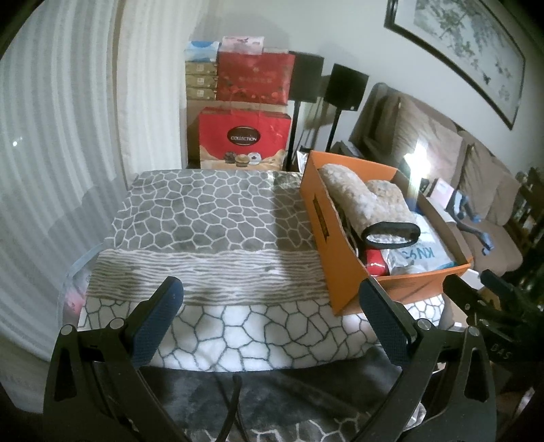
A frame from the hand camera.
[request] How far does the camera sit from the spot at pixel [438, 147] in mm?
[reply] 840
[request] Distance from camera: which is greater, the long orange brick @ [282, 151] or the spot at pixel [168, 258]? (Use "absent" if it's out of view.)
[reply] absent
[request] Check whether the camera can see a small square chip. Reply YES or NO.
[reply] NO
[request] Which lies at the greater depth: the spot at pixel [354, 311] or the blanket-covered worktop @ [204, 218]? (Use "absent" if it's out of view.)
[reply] blanket-covered worktop @ [204, 218]
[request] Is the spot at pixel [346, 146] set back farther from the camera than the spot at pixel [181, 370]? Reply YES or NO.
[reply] YES
